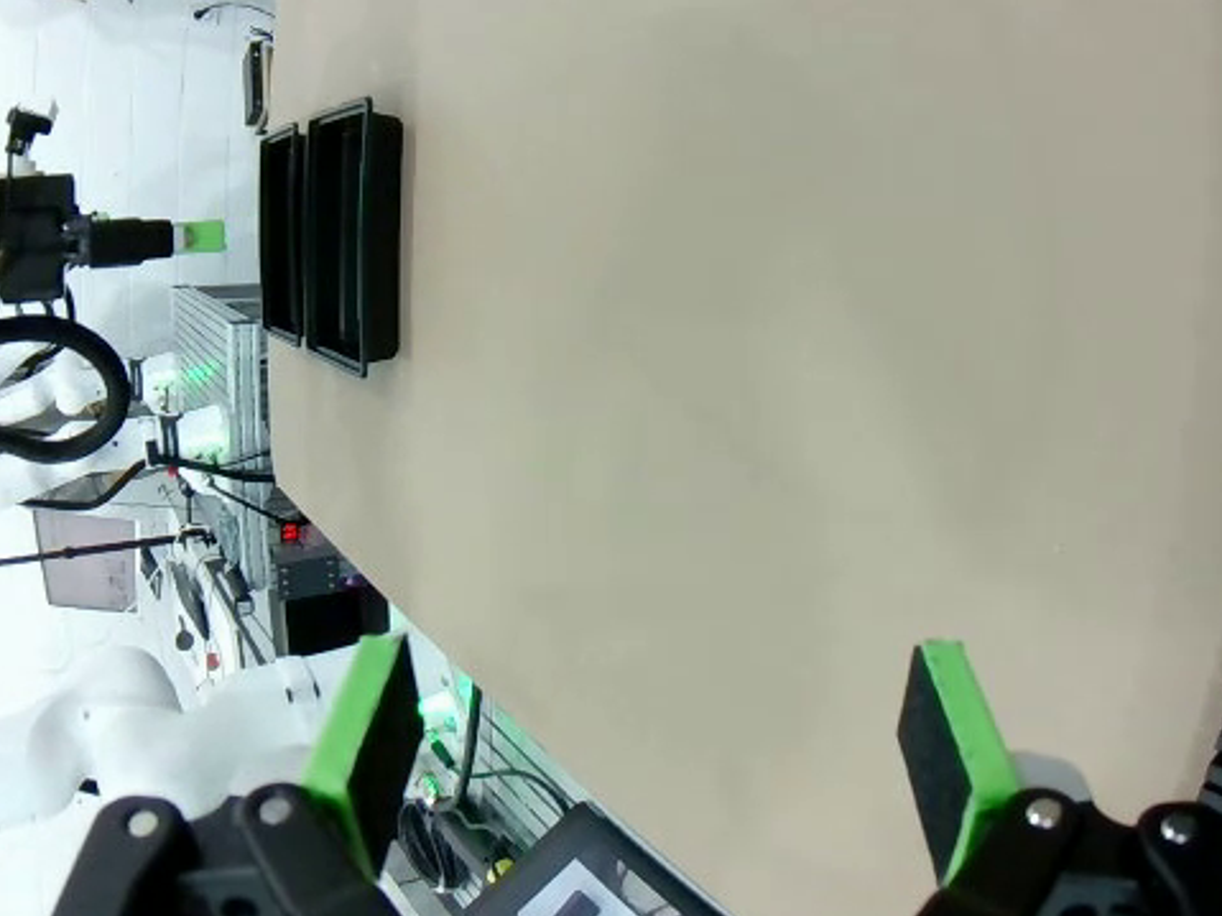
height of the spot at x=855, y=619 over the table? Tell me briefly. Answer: Its height is 0 mm.
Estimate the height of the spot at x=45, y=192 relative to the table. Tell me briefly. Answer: Its height is 241 mm.
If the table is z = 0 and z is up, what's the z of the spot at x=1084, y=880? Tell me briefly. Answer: It's 149 mm up.
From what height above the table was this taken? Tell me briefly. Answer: It's 234 mm up.
